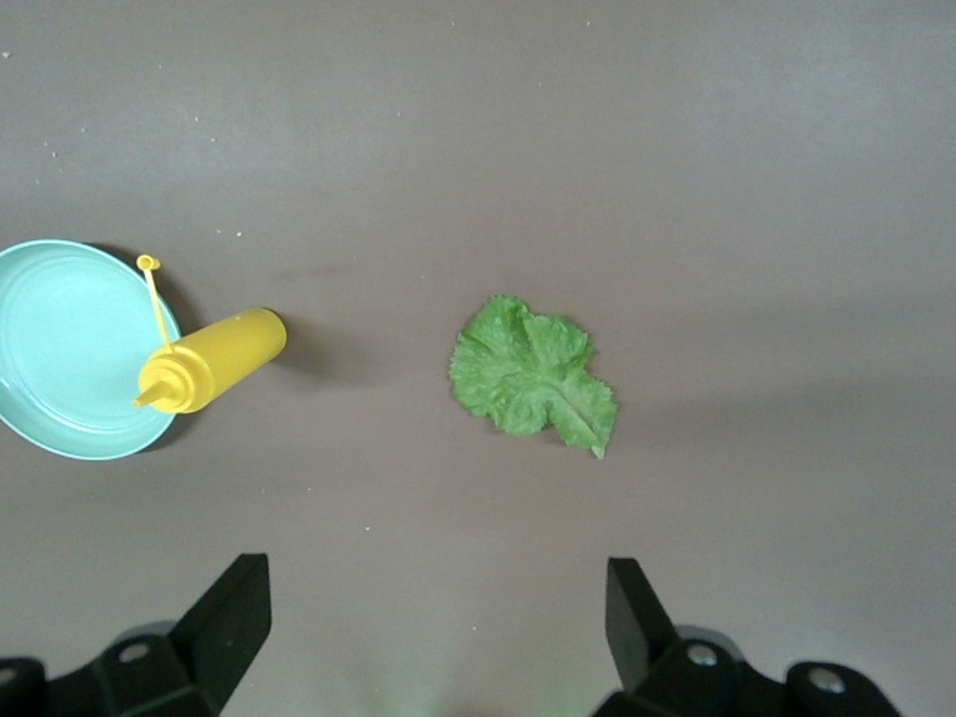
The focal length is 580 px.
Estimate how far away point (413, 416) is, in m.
0.525
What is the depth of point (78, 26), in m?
0.451
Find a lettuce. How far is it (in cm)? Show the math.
Position in the image: (529, 374)
Opposite edges: (456, 342), (617, 411)
Size in the image = √((617 − 456)² + (411 − 342)²) = 175 px
Physical size ≈ 15.2 cm
Depth = focal length × physical size ÷ size in the image = 580 × 15.2 ÷ 175 = 50.4 cm
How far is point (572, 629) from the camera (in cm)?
57.9
